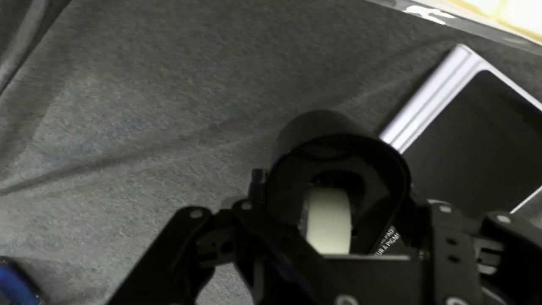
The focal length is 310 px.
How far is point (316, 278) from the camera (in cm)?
7.6
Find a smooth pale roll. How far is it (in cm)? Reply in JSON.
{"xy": [328, 236], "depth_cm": 14.8}
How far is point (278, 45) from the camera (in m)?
0.24
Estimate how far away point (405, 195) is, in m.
0.14
